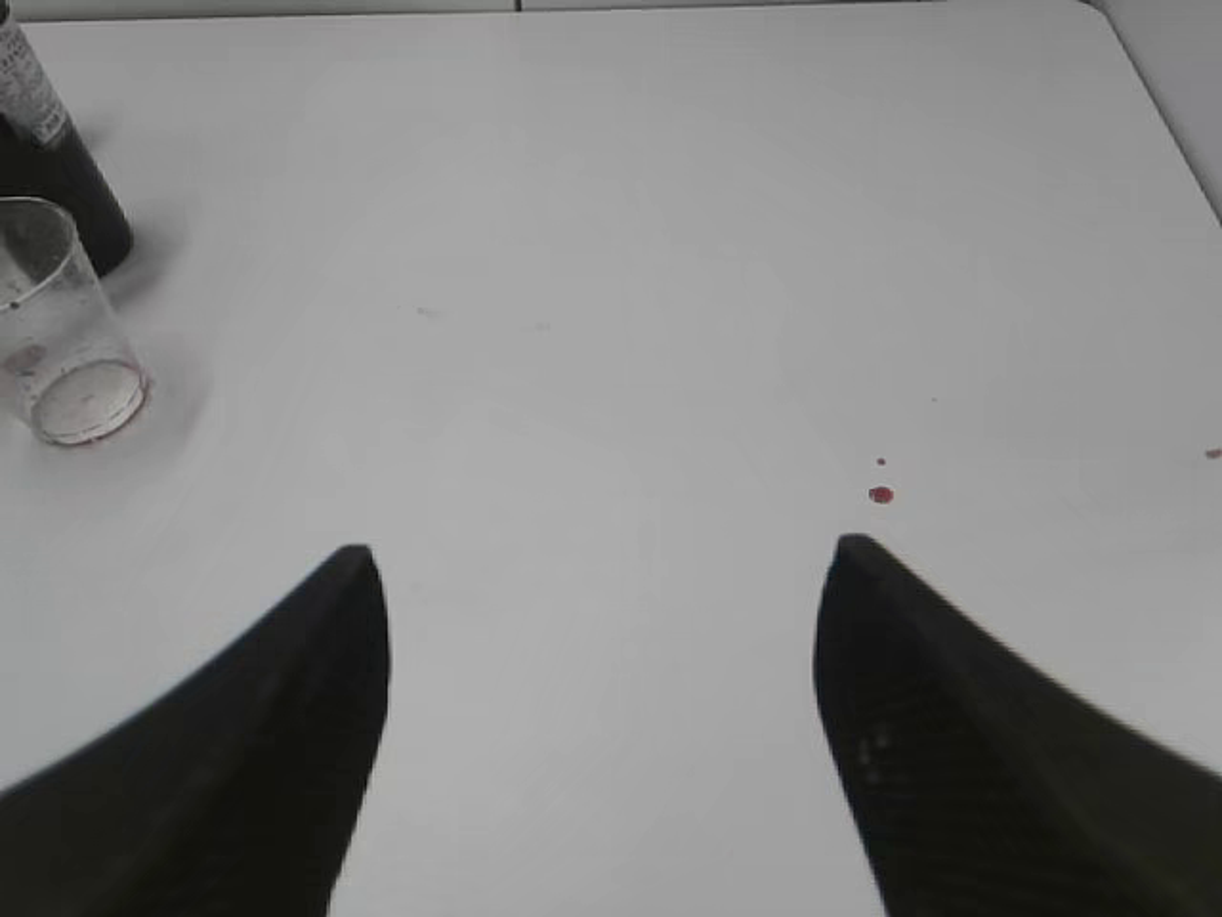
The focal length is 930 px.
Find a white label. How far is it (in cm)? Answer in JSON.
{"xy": [31, 106], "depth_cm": 41.6}
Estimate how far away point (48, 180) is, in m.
0.437
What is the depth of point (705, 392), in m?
0.428
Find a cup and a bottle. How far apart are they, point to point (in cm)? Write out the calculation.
Cup: pixel (73, 381), depth ≈ 39.4 cm
Bottle: pixel (48, 163), depth ≈ 43.4 cm
Offset in the image plane ≈ 10.8 cm
Depth offset = 43.4 - 39.4 = 4.0 cm
Straight-line distance = √(offset in the image plane² + depth offset²) = √(10.8² + 4.0²) = 11.5 cm
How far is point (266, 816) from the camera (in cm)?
7.6
